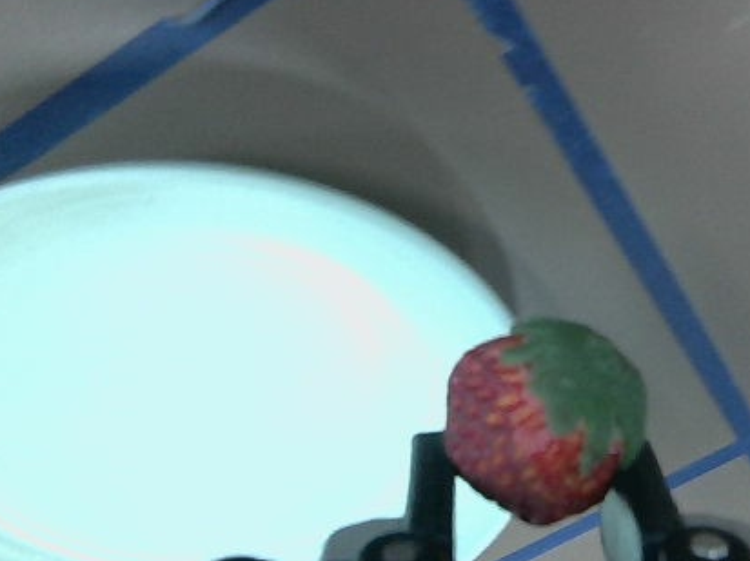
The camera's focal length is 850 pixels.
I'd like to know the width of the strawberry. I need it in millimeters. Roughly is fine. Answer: 32 mm
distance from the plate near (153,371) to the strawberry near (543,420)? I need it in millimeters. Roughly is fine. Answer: 148 mm
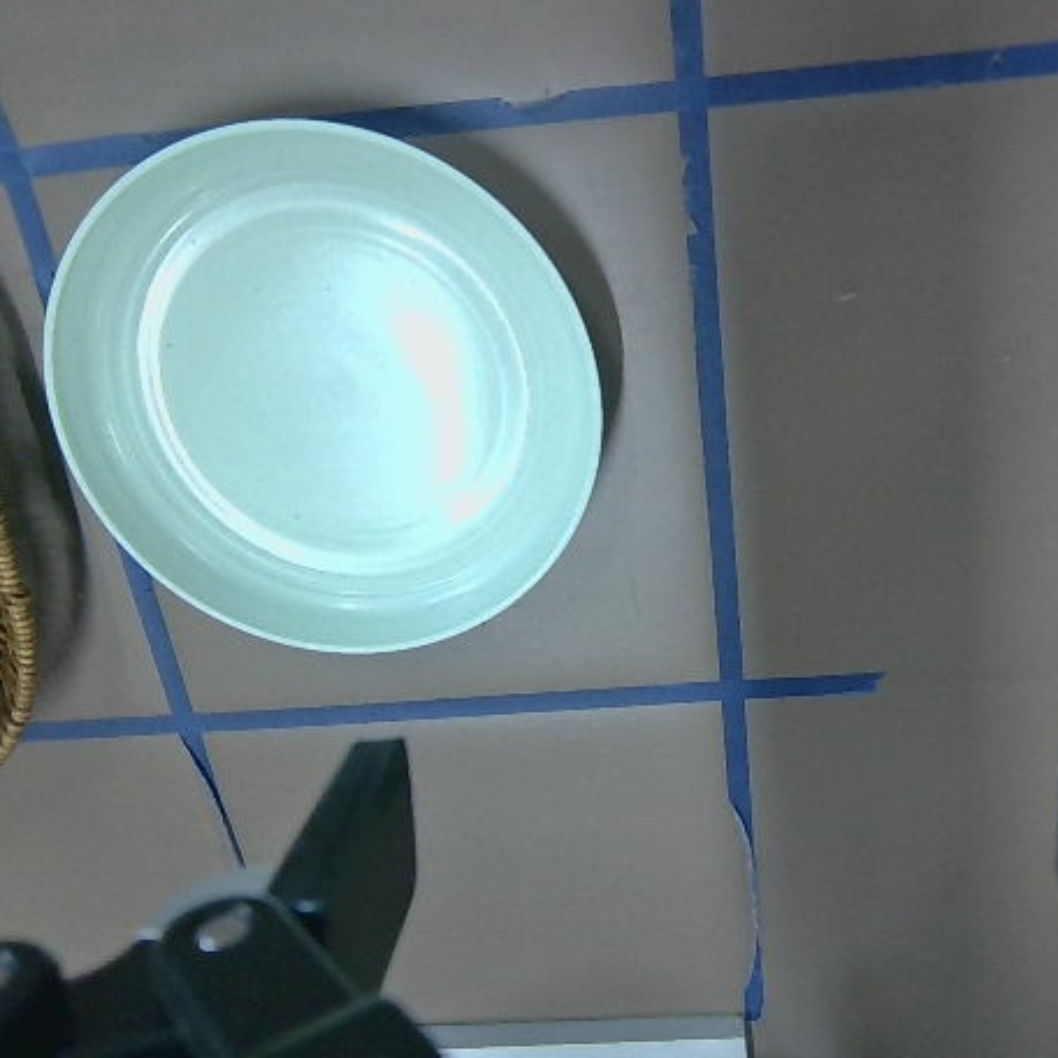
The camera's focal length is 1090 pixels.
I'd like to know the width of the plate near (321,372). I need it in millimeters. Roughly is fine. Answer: 195 mm
